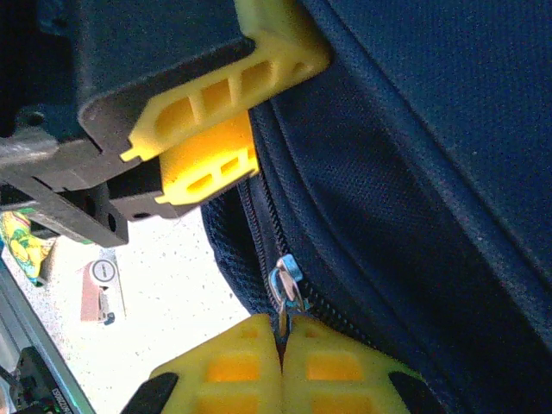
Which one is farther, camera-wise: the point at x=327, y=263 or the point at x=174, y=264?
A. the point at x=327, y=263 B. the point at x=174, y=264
B
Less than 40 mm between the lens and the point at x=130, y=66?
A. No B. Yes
A
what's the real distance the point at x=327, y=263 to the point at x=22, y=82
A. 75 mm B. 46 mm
A
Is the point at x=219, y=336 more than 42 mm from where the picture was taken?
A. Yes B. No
A
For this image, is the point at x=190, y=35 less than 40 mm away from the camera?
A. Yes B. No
B
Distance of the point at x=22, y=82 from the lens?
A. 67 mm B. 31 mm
A
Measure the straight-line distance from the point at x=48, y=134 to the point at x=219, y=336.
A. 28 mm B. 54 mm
B
